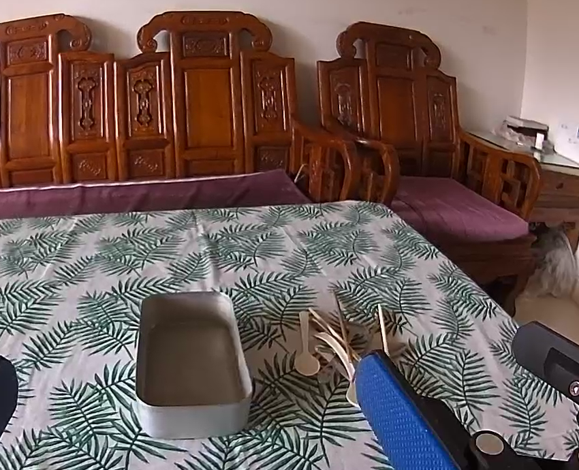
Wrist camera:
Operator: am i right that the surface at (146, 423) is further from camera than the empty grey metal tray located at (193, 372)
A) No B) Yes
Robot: A
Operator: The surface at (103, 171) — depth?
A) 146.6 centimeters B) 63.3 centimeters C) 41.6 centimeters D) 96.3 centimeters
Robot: A
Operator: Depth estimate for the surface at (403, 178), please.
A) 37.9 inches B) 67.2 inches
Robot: B
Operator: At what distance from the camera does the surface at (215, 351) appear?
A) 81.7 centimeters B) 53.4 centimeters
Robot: B
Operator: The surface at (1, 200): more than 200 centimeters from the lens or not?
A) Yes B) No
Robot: B
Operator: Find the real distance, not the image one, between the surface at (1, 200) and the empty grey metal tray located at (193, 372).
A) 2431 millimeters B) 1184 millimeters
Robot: B
